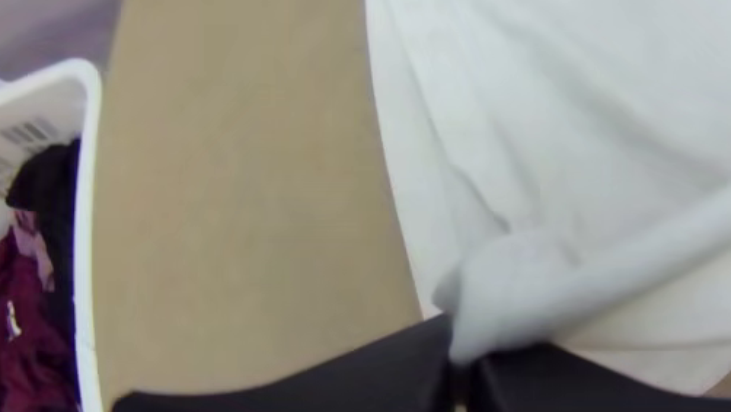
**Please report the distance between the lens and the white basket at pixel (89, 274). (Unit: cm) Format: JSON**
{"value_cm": 29.5}

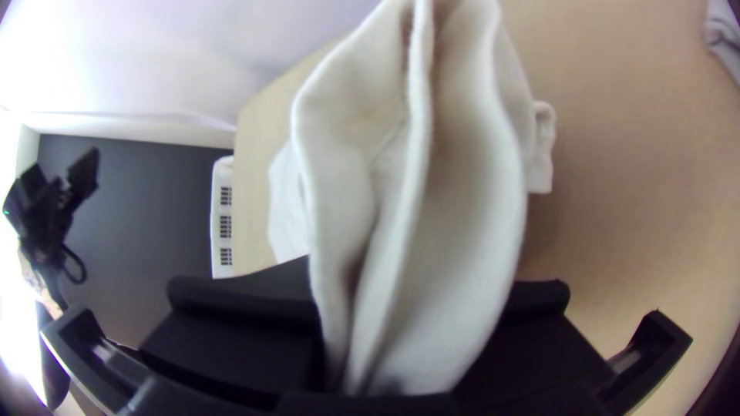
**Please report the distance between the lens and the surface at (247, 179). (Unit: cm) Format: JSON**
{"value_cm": 56.7}

